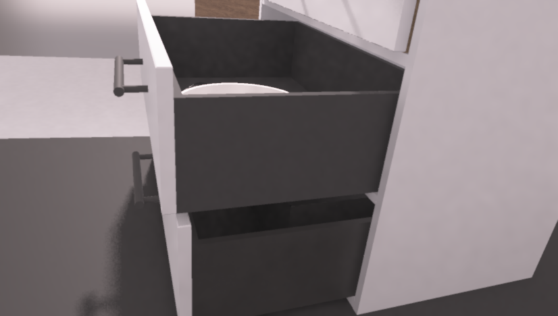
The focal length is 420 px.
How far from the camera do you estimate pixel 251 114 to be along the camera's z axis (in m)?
0.344

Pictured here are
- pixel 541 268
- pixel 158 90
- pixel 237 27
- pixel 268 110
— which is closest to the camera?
pixel 158 90

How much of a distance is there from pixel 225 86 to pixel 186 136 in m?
0.212

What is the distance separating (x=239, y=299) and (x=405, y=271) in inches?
7.44

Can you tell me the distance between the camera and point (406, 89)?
36.4cm

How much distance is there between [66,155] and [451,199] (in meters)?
0.657

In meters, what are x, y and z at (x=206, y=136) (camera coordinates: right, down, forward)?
(-0.059, -0.017, 0.340)

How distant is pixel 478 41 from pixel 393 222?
0.619 feet

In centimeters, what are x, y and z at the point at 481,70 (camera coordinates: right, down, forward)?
(18.5, -7.9, 38.0)

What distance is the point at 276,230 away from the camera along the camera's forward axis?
41.5 centimetres

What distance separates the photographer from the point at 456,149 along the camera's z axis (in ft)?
1.357

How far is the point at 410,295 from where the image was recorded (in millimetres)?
495

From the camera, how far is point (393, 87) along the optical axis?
19.15 inches

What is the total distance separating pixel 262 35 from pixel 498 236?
19.39 inches

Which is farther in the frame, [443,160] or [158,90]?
[443,160]

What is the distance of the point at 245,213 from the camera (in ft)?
2.035

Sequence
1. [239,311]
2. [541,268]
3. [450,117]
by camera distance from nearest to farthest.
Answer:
[450,117], [239,311], [541,268]

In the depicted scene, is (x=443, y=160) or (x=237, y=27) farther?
(x=237, y=27)

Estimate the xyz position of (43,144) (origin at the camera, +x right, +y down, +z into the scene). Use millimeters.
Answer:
(-449, -26, 796)

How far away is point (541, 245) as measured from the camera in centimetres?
53.8

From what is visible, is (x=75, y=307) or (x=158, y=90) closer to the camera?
(x=158, y=90)

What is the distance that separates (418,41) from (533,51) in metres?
0.130

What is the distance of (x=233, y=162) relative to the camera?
0.359 meters
